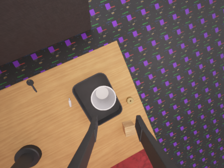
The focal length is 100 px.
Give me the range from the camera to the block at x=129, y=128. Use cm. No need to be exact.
Maybe 41 centimeters.

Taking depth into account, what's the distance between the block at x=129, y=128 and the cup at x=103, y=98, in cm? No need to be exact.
I'd say 17 centimeters.

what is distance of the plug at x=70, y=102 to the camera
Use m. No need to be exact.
It's 0.39 meters away.

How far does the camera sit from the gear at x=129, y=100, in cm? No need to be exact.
The depth is 43 centimeters.

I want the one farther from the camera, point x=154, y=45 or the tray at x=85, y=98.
I'd go with point x=154, y=45.

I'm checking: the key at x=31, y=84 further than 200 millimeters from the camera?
Yes.

